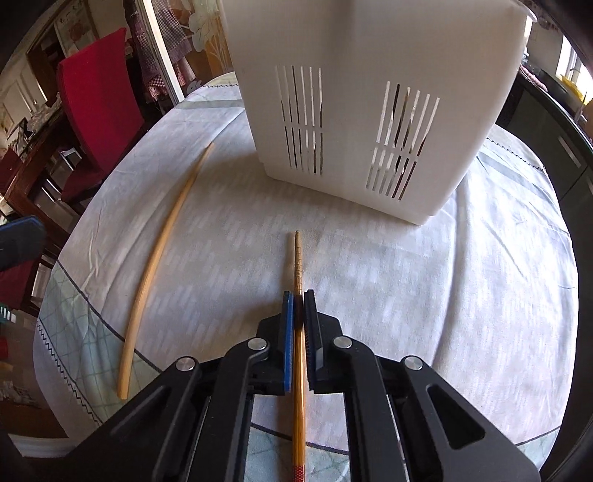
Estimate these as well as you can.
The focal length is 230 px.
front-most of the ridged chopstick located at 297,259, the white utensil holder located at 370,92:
the white utensil holder
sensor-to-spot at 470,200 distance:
15.0cm
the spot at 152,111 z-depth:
150.9cm
